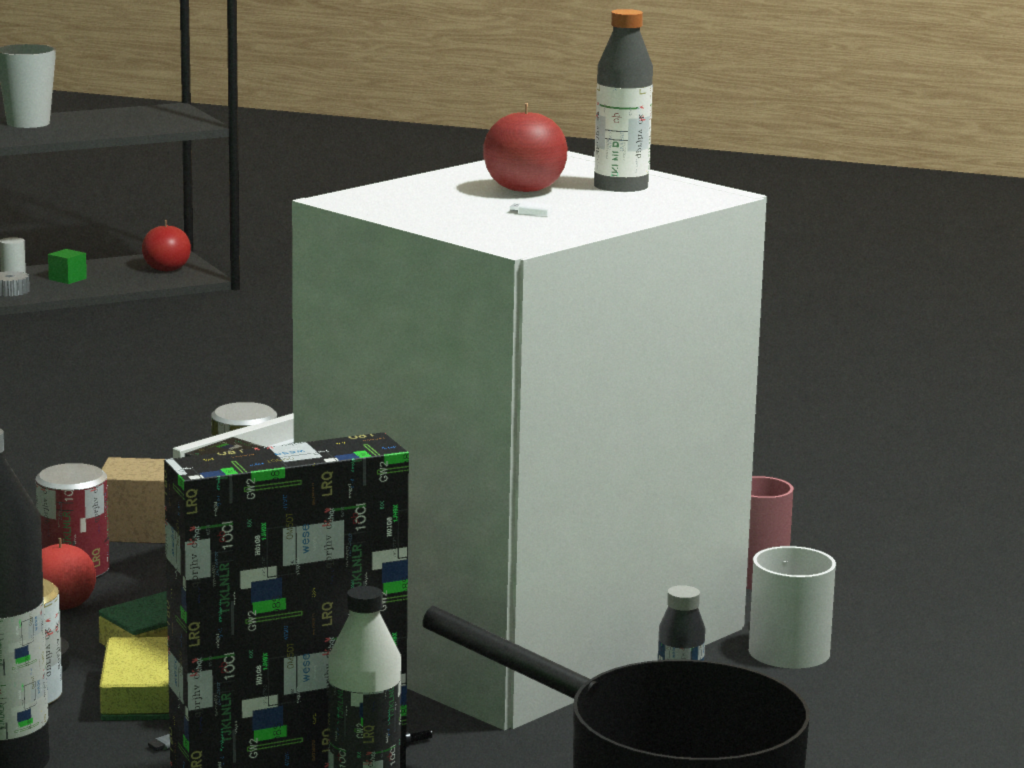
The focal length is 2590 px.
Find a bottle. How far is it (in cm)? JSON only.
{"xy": [623, 107], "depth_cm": 249.9}
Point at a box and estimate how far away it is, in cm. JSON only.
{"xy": [135, 500], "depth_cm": 282.9}
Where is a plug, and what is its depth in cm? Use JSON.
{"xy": [532, 209], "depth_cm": 242.4}
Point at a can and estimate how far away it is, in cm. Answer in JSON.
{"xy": [75, 510], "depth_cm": 270.4}
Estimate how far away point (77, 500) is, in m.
2.701
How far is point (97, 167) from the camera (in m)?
4.547
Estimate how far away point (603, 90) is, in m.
2.504
